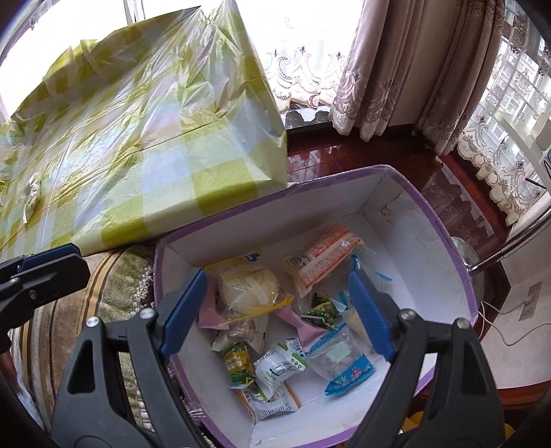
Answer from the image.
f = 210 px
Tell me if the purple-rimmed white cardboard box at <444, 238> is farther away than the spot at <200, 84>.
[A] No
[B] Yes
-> A
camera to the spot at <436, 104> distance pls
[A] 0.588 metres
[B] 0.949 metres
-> B
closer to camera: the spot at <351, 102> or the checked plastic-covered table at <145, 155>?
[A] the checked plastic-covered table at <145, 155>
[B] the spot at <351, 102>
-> A
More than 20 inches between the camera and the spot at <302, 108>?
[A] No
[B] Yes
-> B
